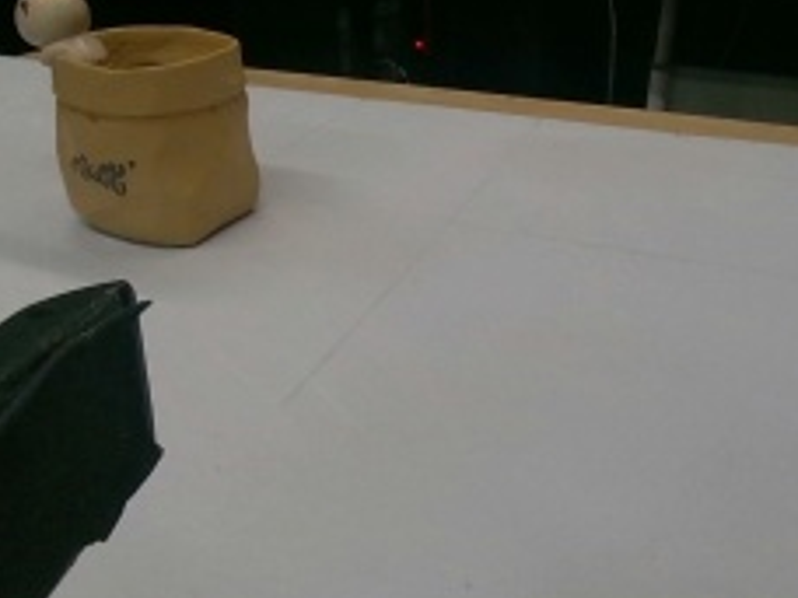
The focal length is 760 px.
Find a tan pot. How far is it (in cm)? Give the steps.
Pixel: (152, 131)
Opposite edges: (57, 142), (245, 131)
Apparent size = sqrt((245 - 57)**2 + (142 - 131)**2) = 188 px
True size ~ 7.7 cm
Depth = focal length * true size / apparent size = 760 * 7.7 / 188 = 31.1 cm
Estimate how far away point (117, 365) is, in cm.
8.0
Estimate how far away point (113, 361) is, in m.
0.08
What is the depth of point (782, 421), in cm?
23.2
